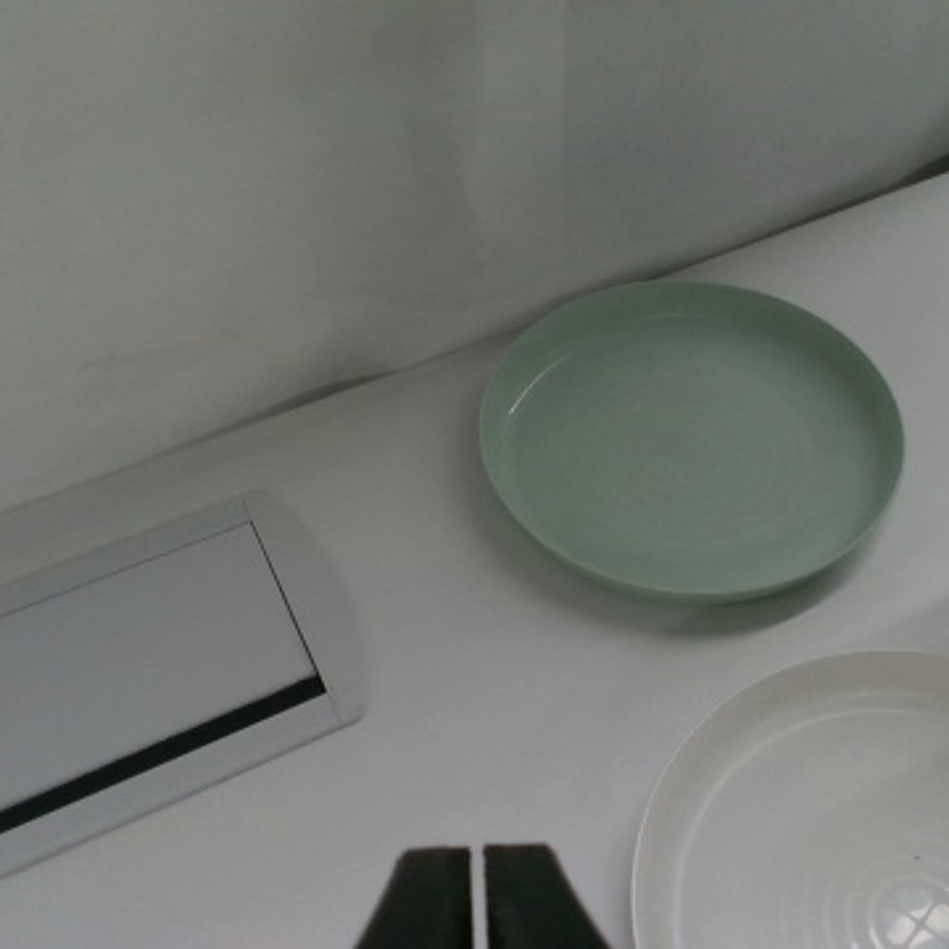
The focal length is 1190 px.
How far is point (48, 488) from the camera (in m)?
0.521
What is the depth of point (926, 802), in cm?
43.4
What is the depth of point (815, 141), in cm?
61.3
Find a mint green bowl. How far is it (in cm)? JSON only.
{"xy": [694, 425], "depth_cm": 55.7}
